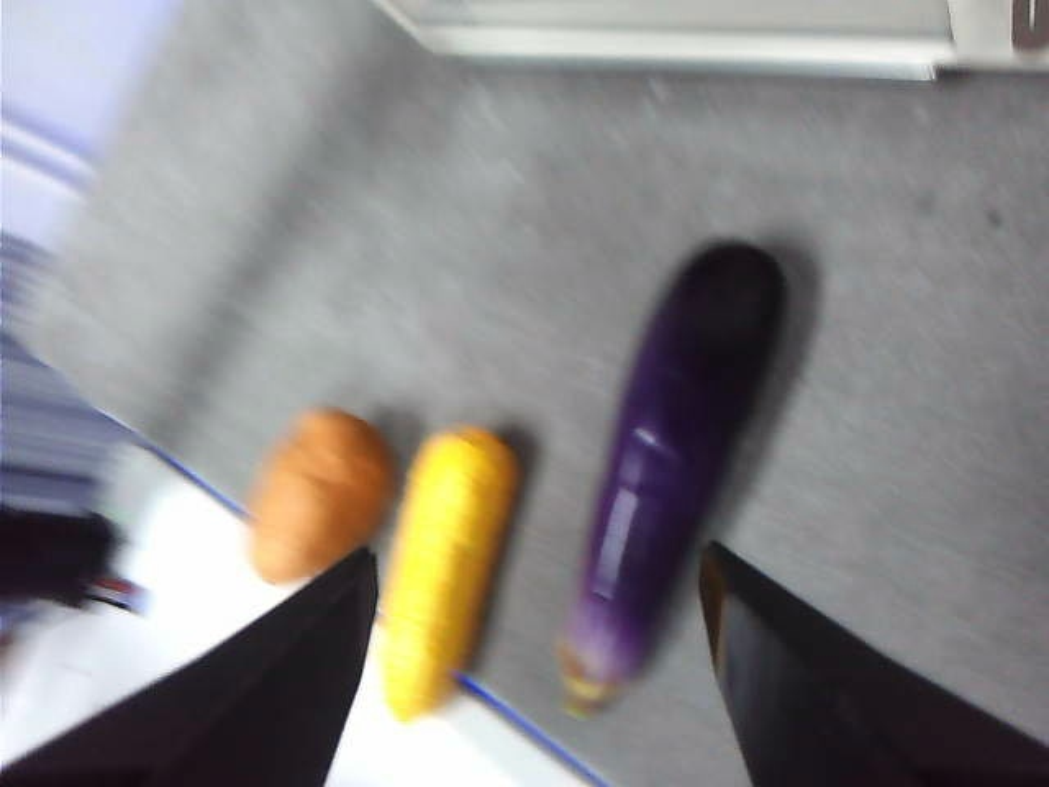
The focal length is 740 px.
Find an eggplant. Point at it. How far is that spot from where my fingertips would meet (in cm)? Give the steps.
Where the fingertips would meet: pixel (543, 568), depth ≈ 12.3 cm
Eggplant: pixel (705, 353), depth ≈ 28.7 cm
Ahead = object depth − fingertip depth = 28.7 − 12.3 = 16.4 cm
Right of the fingertips ≈ 6.4 cm
Down from the fingertips ≈ -4.4 cm
Straight-line distance = √(ahead² + right² + down²) = √(16.4² + 6.4² + (-4.4)²) = 18.1 cm
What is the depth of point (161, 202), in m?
0.627
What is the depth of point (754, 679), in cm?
9.6
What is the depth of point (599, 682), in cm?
29.0
